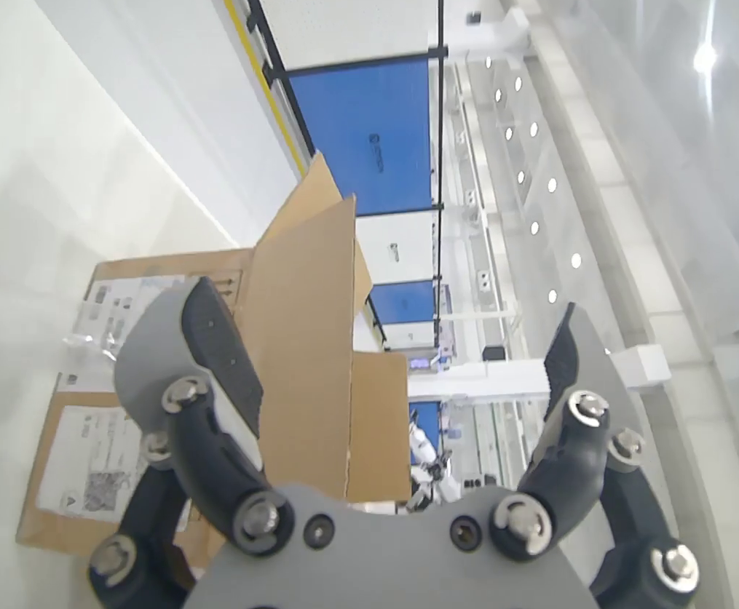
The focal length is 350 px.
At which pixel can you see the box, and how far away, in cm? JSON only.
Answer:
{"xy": [295, 312], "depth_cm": 24.6}

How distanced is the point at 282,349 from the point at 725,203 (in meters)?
5.759

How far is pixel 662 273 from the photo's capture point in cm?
467.3

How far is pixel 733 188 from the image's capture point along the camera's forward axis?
3561 millimetres

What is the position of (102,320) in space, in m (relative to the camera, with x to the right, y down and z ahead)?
(-0.232, 0.014, 0.309)

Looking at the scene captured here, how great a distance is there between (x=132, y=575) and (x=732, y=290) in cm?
588.9

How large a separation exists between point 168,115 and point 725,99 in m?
5.688

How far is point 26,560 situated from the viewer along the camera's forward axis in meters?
0.261

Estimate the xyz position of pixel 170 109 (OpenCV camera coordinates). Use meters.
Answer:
(-0.792, -0.774, 1.356)

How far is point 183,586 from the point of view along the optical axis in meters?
0.070

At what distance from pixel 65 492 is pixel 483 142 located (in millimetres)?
9004

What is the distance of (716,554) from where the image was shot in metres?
3.689

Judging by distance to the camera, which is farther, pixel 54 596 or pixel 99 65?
pixel 99 65

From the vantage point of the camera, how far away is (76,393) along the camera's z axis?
28.2 cm

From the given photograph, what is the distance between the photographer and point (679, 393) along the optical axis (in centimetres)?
426.6

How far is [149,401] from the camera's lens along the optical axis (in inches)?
3.08

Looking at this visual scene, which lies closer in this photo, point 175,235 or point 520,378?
point 175,235

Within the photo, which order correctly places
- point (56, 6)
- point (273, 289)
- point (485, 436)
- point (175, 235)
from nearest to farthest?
point (273, 289) → point (175, 235) → point (56, 6) → point (485, 436)
